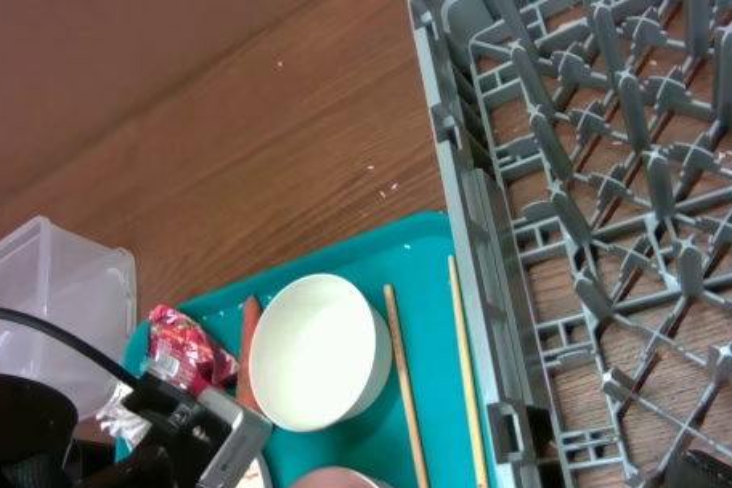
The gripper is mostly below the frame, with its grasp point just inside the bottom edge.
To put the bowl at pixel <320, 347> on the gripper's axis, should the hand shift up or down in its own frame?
Down
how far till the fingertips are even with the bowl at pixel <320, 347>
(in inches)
10.6 in
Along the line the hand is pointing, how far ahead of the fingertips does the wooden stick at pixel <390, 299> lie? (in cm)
30.4 cm
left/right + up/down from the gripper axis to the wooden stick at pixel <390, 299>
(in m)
Left 0.026 m, down 0.112 m
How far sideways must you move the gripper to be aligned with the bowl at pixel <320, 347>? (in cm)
Left 7.8 cm
